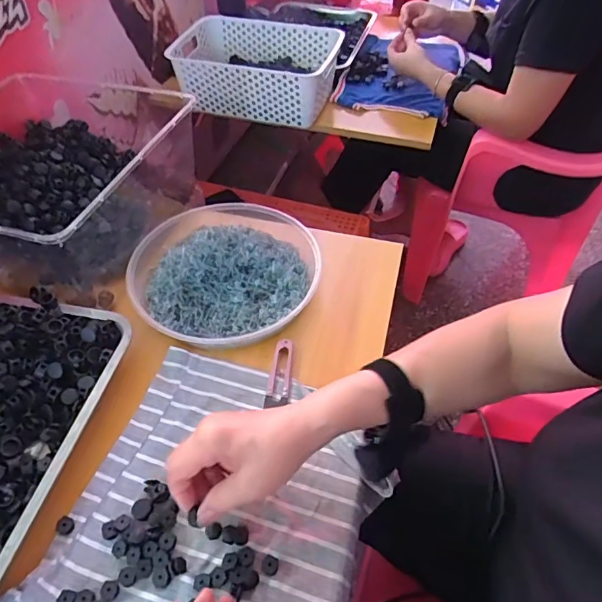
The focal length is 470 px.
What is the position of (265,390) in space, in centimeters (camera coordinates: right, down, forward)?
(-3.7, 9.4, 49.3)

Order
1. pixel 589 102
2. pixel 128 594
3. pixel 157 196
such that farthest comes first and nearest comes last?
pixel 589 102
pixel 157 196
pixel 128 594

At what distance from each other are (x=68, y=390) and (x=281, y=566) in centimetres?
26.4

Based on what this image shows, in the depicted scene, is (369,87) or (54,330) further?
(369,87)

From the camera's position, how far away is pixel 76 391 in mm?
469

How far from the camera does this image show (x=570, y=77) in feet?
2.488

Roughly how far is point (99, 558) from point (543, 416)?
473mm

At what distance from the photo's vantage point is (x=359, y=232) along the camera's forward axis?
101.0cm

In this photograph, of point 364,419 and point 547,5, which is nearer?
point 364,419

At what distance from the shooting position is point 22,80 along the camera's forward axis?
2.230 feet

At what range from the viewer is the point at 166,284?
0.542m

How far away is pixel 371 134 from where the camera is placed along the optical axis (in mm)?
899

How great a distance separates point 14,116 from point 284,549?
27.29 inches

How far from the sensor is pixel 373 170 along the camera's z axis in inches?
45.75

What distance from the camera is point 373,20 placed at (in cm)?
120.4

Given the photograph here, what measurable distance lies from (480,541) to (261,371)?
278 millimetres

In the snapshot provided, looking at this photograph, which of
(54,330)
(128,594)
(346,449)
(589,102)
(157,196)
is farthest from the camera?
(589,102)

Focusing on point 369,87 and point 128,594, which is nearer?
point 128,594

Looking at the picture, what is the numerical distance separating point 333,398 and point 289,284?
0.714 feet

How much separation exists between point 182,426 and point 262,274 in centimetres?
20.1

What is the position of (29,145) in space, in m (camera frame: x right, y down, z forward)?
(-0.378, -0.216, 0.657)

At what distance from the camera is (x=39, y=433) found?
45.4 cm

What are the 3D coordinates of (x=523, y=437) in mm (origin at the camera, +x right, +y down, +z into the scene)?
(257, 157, 543)
